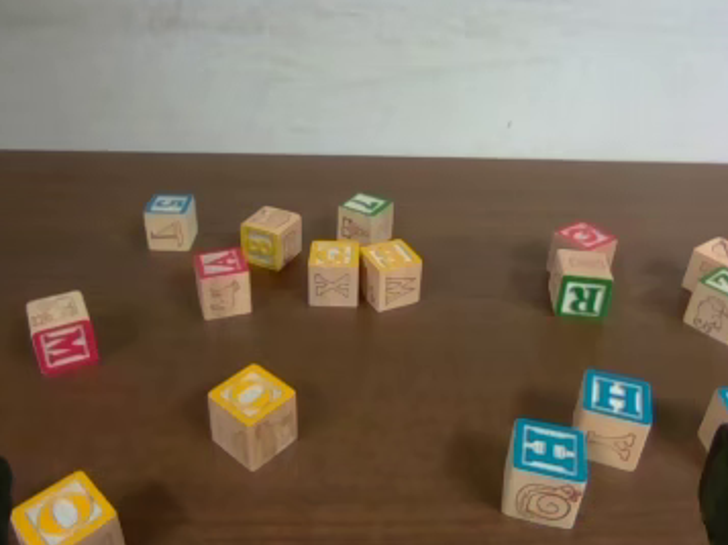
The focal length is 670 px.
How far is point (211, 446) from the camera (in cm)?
32.0
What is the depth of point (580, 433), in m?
0.287
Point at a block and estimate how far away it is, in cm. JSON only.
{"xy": [64, 521], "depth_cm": 24.8}
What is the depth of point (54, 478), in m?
0.303
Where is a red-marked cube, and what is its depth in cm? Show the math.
Location: (64, 343)
Opposite edges: (53, 296), (70, 367)
Size in the image = √((70 − 53)² + (367 − 296)²) = 73 px
Actual size ≈ 4.1 cm
Depth = focal length × actual size / size in the image = 670 × 4.1 / 73 = 37.6 cm
